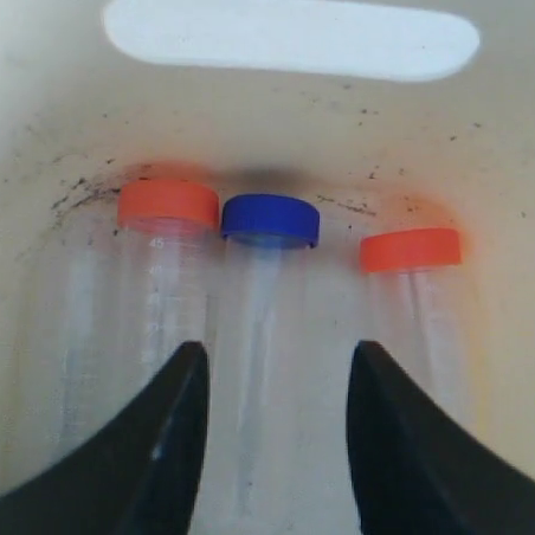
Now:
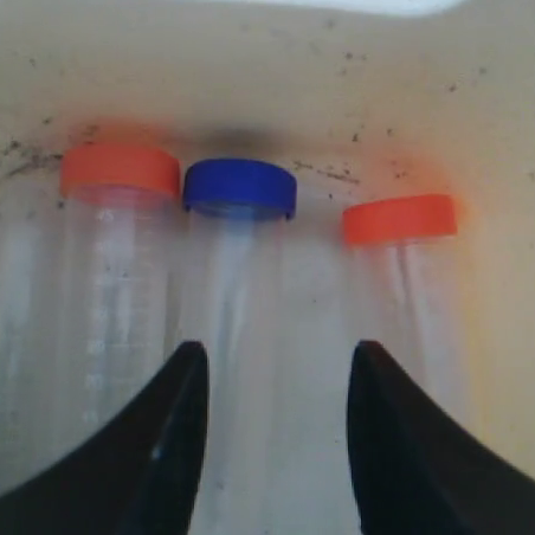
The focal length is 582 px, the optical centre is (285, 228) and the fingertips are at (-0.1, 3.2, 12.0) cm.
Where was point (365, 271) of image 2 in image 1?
[379, 295]
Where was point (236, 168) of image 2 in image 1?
[266, 203]
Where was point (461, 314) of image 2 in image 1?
[465, 334]
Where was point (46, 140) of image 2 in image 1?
[107, 176]
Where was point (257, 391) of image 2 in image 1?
[284, 402]
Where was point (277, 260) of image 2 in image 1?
[302, 285]
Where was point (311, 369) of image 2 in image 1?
[332, 383]
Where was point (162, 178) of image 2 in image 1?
[204, 211]
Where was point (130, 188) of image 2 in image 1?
[176, 220]
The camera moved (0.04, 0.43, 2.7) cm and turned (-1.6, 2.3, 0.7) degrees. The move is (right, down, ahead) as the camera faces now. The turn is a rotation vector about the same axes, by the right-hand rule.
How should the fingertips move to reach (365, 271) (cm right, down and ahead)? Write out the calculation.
Same point in image 1: (379, 295)
Lens distortion: small
Without the rotation = (379, 295) rotated by (1.6, -2.3, -0.7) degrees = (356, 277)
Shift in x = 356 - 365 = -9 px, too small to triangulate
Depth by eye ~ 19.0 cm
Right of the camera = (x - centre x) * depth / focal length = (365 - 285) * 19.0 / 582 = 2.6 cm
Down from the camera = (y - centre y) * depth / focal length = (271 - 228) * 19.0 / 582 = 1.4 cm
Offset = (right, down, depth) - fingertips = (2.6, 1.4, 19.0) - (-0.1, 3.2, 12.0) = (2.7, -1.8, 7.0) cm
Between the fingers? no
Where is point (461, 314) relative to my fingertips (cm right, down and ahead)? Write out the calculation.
Same point in image 1: (465, 334)
Lens distortion: small
Without the rotation = (465, 334) rotated by (1.6, -2.3, -0.7) degrees = (440, 314)
Shift in x = 440 - 461 = -21 px
Pixels from centre = 440 - 285 = 155 px
Depth = (focal length * move right - pixels from centre * move ahead) / shift = (582 * 0.04 - 155 * 2.7) / (-21) = (23.28 - 418.5) / (-21) = -395.22 / (-21) = 18.8 cm
Right of the camera = (x - centre x) * depth / focal length = (461 - 285) * 18.8 / 582 = 5.7 cm
Down from the camera = (y - centre y) * depth / focal length = (314 - 228) * 18.8 / 582 = 2.8 cm
Offset = (right, down, depth) - fingertips = (5.7, 2.8, 18.8) - (-0.1, 3.2, 12.0) = (5.8, -0.4, 6.8) cm
Between the fingers? no
